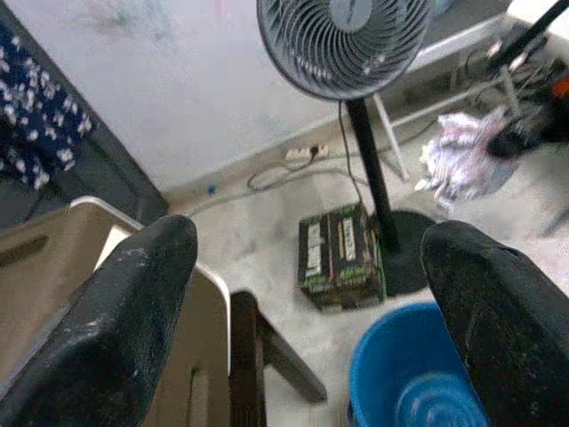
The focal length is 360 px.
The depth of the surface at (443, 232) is 9.3 centimeters.
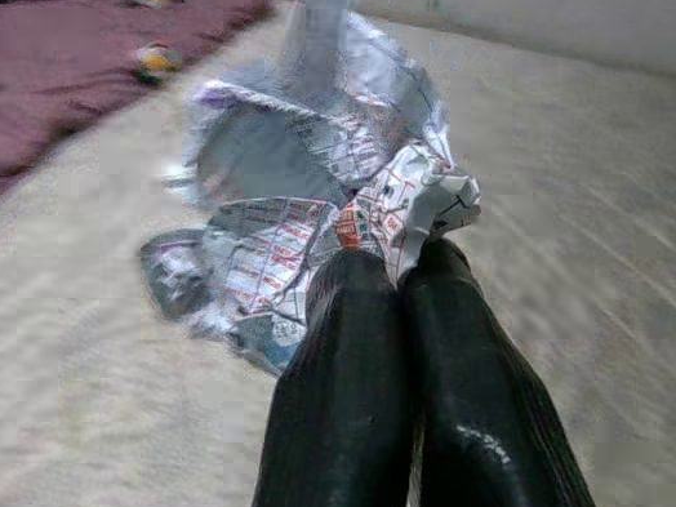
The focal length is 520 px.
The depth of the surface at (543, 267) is 64.6 centimeters.
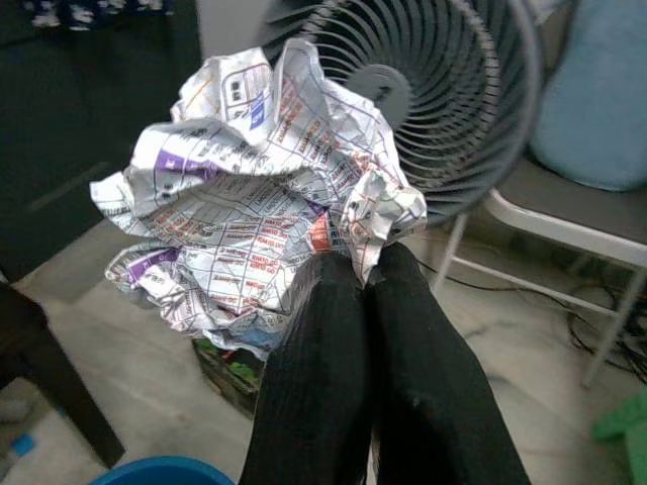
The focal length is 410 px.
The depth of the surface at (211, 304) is 11.1 centimeters.
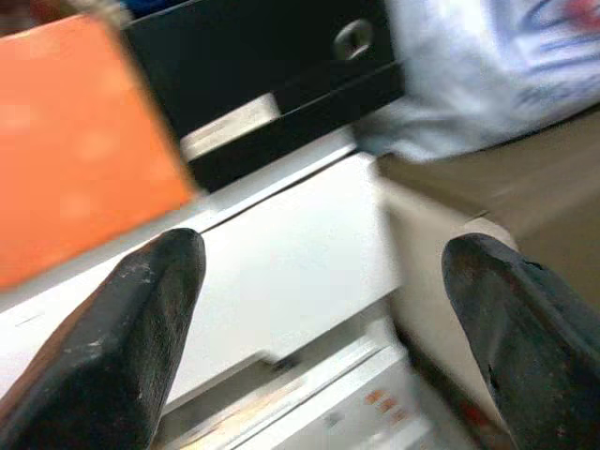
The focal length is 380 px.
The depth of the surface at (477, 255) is 8.4 centimeters.
